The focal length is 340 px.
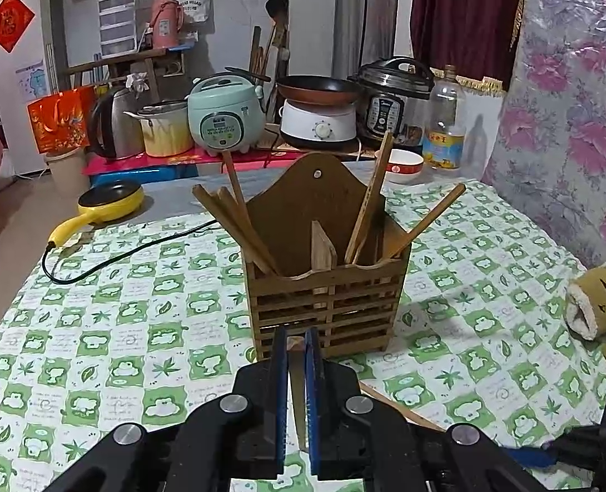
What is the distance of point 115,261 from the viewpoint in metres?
0.485

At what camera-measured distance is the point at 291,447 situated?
0.833 feet

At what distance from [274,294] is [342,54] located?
7.350ft

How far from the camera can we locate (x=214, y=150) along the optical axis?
90.3cm

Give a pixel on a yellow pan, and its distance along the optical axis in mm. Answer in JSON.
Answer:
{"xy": [110, 202], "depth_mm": 608}

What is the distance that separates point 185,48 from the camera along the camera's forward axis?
1689 millimetres

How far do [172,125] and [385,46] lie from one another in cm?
169.5

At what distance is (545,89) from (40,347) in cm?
99.6

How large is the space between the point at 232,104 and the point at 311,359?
0.848 meters

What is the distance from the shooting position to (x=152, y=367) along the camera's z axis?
1.041ft

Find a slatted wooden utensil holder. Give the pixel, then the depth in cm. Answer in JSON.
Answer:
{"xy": [327, 312], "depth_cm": 30.2}

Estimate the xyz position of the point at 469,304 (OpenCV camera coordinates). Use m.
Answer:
(0.220, 0.076, 0.410)

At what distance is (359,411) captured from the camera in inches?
3.02

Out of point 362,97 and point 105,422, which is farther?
point 362,97

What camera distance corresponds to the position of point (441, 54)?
918 millimetres

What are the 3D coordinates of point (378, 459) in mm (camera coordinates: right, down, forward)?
(16, 45, 61)

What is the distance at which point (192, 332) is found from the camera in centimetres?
36.5

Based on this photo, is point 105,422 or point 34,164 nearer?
point 105,422

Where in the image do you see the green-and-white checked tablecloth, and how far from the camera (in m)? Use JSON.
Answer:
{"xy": [100, 363], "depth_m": 0.313}

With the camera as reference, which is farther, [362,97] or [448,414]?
[362,97]

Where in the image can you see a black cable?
(118, 257)
